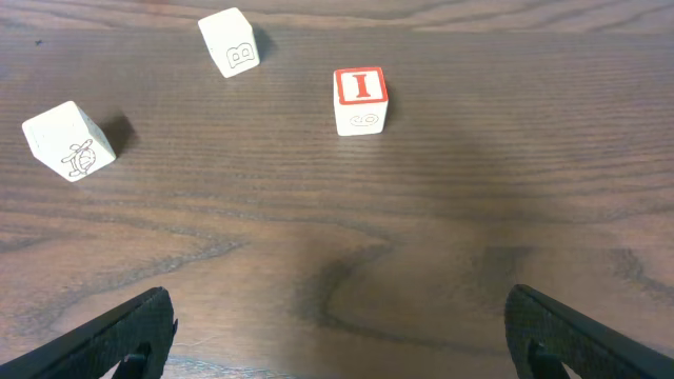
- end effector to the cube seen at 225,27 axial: 18.3 centimetres.
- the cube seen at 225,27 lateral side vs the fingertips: Left.
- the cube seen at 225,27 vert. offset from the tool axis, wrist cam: 7.4 centimetres up.
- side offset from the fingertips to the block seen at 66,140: 15.2 centimetres left.
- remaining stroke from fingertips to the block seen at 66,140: 11.2 centimetres.
